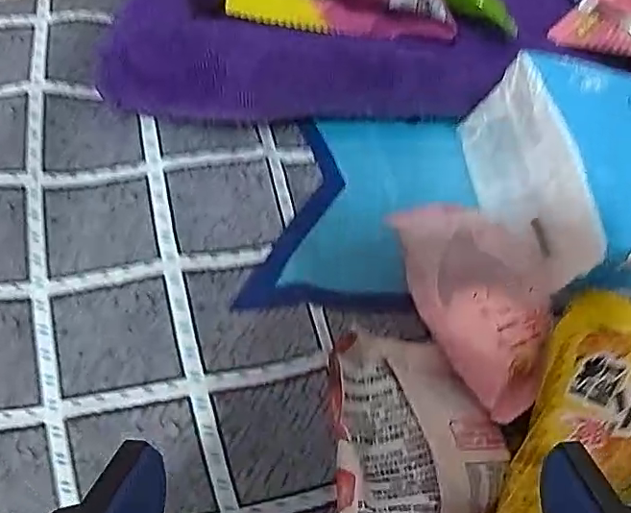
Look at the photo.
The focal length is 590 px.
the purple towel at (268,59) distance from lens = 0.19 meters
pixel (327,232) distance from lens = 0.20 meters
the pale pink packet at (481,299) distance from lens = 0.18 meters
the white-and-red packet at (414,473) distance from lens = 0.14 meters
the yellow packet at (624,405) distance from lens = 0.15 meters
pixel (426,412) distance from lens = 0.16 meters
